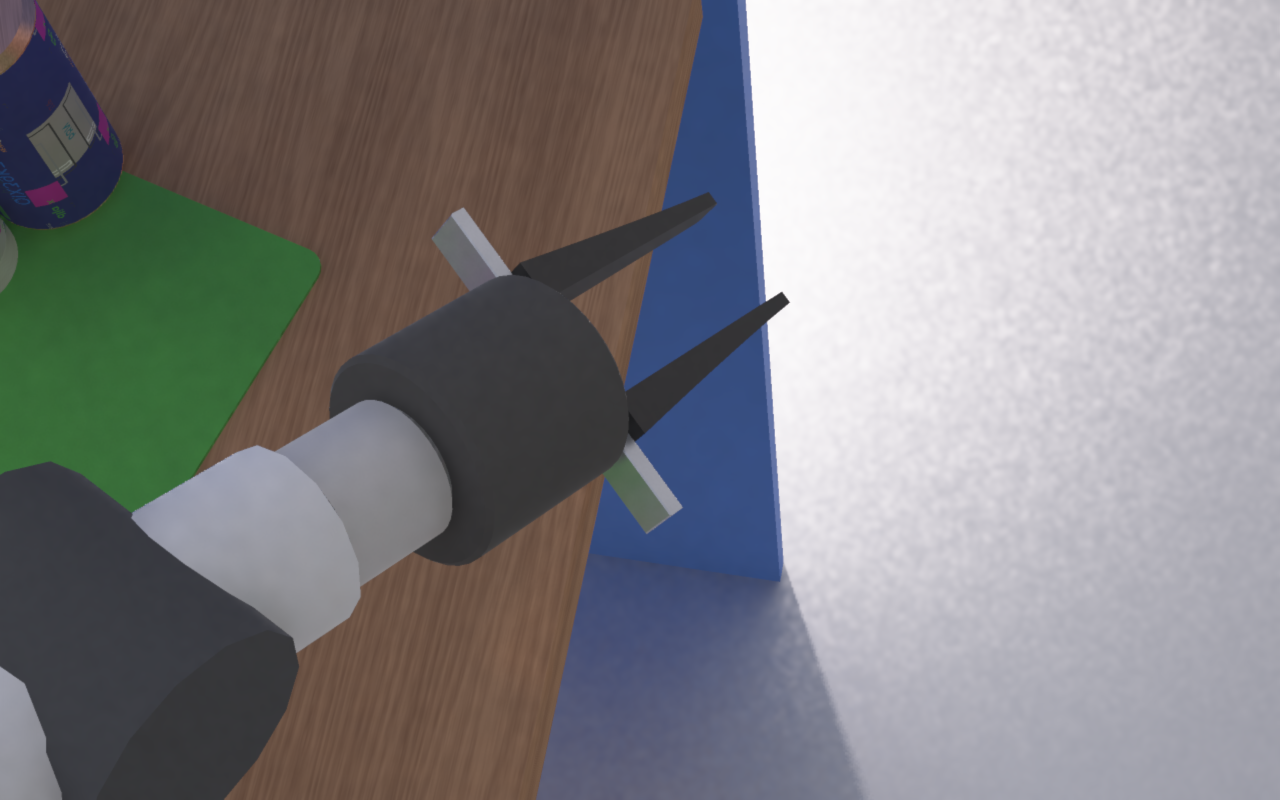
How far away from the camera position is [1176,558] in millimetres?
1791

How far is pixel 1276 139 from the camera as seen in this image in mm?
1964

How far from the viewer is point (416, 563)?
83.8 centimetres

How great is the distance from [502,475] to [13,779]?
0.16m

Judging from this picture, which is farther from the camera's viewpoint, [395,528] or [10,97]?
[10,97]

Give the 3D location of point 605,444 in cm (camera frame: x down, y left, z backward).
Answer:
(1.4, 1.1, -60.4)

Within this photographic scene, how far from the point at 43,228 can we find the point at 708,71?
368 millimetres

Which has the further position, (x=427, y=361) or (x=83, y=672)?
(x=427, y=361)

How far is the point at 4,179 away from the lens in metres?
0.88

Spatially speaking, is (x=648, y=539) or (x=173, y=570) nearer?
(x=173, y=570)

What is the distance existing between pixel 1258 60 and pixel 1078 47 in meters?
0.18

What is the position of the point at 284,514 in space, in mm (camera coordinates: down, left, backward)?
(31, 96, -533)

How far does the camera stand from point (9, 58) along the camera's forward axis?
2.685ft

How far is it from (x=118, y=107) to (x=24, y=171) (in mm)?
90

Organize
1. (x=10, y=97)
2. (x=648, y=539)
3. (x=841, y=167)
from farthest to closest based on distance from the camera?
(x=841, y=167)
(x=648, y=539)
(x=10, y=97)

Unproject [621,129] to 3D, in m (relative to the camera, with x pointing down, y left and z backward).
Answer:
(-0.126, 0.009, -0.921)

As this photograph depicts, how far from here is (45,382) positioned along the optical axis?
0.89m

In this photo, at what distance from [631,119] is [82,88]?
0.25 m

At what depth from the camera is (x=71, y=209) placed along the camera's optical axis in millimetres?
909

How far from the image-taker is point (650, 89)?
92.9cm

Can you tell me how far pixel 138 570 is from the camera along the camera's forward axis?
1.639 feet

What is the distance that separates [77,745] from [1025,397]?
1484 mm

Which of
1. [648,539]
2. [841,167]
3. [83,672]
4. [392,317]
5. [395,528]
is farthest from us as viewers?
[841,167]
